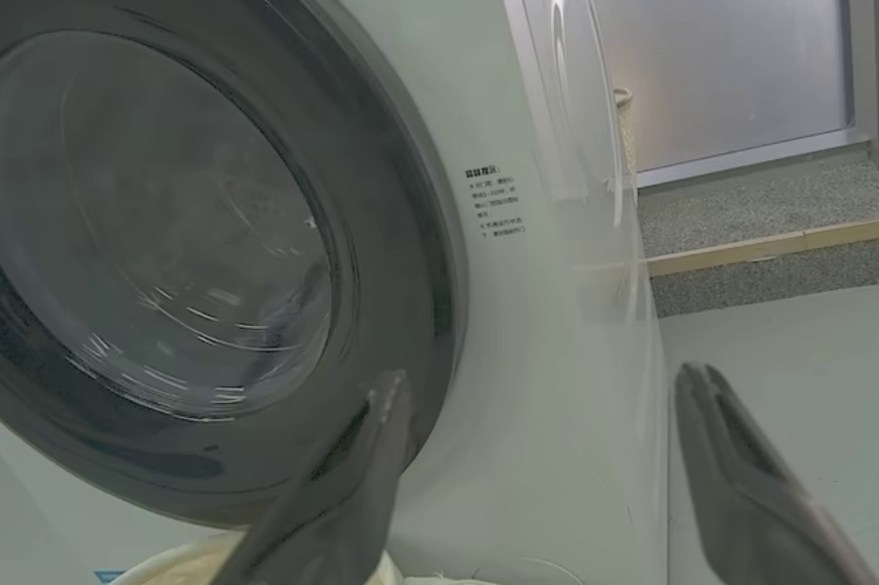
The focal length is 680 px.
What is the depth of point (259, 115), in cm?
42.8
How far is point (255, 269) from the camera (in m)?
0.554
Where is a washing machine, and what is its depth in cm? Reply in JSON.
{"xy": [165, 45], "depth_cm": 42.1}
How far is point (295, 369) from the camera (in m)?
0.552
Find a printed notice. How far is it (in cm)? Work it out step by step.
Position in the image: (494, 189)
Endpoints: (487, 165), (504, 236)
Size in the image = √((504 − 487)² + (236 − 165)²) = 73 px
Actual size ≈ 4.8 cm
Distance = focal length × actual size / size in the image = 680 × 4.8 / 73 = 44.7 cm
